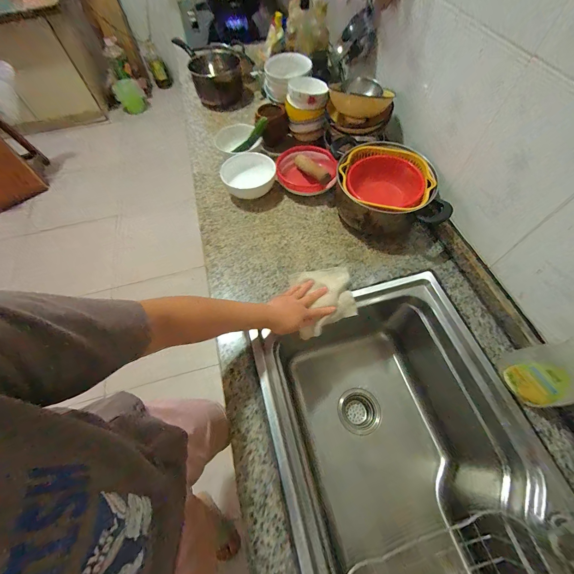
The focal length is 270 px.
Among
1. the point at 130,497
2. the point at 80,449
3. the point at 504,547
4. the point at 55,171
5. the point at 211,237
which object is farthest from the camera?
the point at 55,171

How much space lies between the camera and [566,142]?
0.436m

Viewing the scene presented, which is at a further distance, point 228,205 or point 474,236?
point 228,205

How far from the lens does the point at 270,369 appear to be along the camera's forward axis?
53.8 centimetres

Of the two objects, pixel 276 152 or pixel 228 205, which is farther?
pixel 276 152

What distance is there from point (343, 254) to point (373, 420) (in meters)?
0.441

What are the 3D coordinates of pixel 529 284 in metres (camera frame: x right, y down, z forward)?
(0.467, -0.006, 0.511)

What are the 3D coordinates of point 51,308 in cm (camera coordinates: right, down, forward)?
(-19.4, 1.8, 21.9)

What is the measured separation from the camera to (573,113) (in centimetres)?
42.9

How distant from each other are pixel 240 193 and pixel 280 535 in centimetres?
75.5

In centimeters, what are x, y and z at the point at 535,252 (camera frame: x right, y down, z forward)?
(45.5, -6.4, 48.6)

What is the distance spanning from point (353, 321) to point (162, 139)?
1.684 metres

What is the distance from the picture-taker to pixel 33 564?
6.31 inches

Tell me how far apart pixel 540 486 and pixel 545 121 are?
0.619 meters

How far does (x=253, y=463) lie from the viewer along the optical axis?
1.509ft

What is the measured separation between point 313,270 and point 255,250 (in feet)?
0.531

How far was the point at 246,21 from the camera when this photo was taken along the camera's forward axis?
1209mm

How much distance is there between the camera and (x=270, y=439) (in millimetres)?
478

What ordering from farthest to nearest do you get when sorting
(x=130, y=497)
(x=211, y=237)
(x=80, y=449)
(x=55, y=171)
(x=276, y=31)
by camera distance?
(x=55, y=171) → (x=276, y=31) → (x=211, y=237) → (x=130, y=497) → (x=80, y=449)

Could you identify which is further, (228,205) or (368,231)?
(228,205)

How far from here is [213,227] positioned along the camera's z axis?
2.451ft

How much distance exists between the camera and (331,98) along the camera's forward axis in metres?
0.719

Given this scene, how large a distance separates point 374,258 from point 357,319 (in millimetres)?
188
